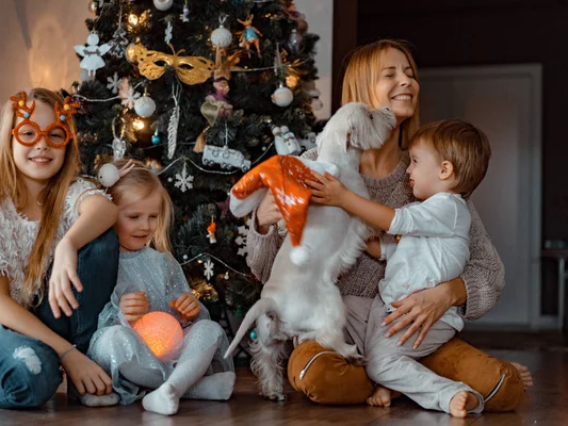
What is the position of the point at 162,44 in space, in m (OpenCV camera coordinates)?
(-0.47, -0.66, 3.24)

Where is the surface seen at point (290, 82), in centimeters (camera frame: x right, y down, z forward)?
(2, -50, 316)

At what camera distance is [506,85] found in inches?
254

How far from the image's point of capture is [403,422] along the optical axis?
1872 mm

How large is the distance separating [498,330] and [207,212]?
3.45 meters

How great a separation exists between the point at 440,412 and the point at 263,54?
65.9 inches

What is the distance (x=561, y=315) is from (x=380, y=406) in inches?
178

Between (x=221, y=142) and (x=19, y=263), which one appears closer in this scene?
(x=19, y=263)

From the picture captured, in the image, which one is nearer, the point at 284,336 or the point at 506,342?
the point at 284,336

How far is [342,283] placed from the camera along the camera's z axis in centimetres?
233

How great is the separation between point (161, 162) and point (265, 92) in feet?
1.65

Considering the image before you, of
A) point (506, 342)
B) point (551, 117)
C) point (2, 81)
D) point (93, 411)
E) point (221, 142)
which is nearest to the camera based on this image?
point (93, 411)

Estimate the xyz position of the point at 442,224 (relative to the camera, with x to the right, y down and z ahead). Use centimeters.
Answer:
(40, 3, 211)

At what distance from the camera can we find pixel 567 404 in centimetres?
232

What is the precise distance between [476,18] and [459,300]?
490 cm

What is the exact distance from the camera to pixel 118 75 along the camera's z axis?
10.8ft

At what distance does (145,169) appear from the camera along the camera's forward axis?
2307 mm

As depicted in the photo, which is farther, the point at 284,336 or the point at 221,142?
the point at 221,142

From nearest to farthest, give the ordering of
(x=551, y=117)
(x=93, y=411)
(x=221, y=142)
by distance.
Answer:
(x=93, y=411) < (x=221, y=142) < (x=551, y=117)

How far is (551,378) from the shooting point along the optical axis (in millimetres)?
3046

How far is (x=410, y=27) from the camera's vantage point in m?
6.75

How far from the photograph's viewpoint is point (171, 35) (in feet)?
10.3

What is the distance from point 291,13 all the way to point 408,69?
37.7 inches
